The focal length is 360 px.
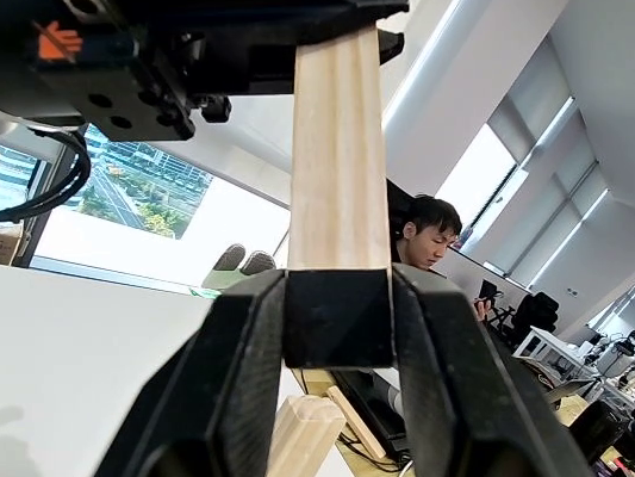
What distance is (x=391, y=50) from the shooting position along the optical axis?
0.17 m

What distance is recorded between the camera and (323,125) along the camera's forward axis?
119mm

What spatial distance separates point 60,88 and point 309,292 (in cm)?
9.6

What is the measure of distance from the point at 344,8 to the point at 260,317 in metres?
0.10

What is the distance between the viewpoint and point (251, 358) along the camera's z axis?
6.6cm

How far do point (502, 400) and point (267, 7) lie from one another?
12.4cm

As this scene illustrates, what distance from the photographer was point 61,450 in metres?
0.33

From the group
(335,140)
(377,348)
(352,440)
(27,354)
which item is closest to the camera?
(377,348)

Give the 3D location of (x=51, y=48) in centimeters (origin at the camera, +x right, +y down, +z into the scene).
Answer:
(-7.3, -5.2, 10.5)

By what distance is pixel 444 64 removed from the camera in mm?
1554

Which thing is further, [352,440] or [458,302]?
[352,440]

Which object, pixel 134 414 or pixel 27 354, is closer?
pixel 134 414

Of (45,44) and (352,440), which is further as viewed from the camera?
(352,440)

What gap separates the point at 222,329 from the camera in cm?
6.8

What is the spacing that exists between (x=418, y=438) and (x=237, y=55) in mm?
130

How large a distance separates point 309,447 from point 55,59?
208 millimetres

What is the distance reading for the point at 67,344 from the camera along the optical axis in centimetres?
44.2

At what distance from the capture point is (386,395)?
2.110 ft

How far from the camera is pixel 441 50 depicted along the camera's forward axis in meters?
1.58

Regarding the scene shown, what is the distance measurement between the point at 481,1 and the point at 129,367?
1795 mm

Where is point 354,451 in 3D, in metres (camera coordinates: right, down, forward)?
(0.057, 0.326, 0.541)

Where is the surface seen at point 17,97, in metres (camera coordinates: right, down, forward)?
(-0.099, -0.046, 0.127)

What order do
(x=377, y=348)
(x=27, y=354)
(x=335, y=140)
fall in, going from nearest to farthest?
(x=377, y=348) → (x=335, y=140) → (x=27, y=354)
